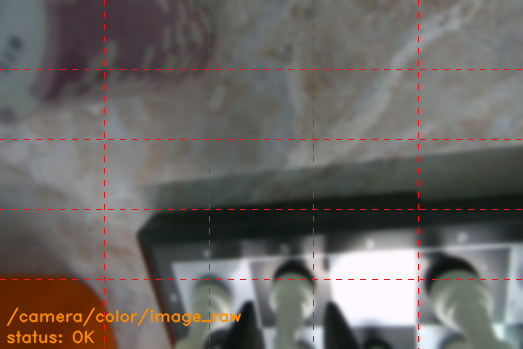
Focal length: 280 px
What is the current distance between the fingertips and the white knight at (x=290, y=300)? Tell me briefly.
Something like 0.010 m.
